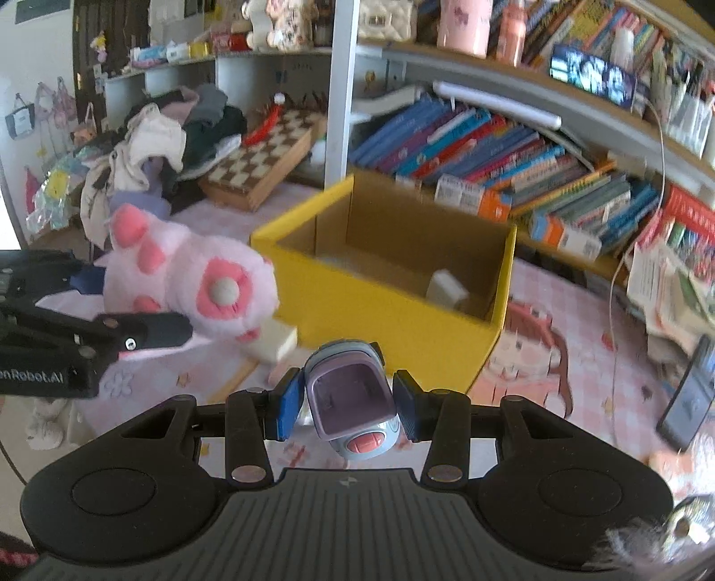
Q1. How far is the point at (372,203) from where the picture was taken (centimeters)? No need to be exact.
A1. Estimated at 46 centimeters.

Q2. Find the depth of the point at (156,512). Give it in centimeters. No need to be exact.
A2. I'd say 4 centimeters.

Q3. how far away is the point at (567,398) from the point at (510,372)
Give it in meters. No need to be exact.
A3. Around 0.09 meters.

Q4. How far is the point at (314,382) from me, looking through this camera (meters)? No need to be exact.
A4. Close to 0.14 meters.

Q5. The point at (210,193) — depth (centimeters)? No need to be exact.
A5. I'd say 61 centimeters.

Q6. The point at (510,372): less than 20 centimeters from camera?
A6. no

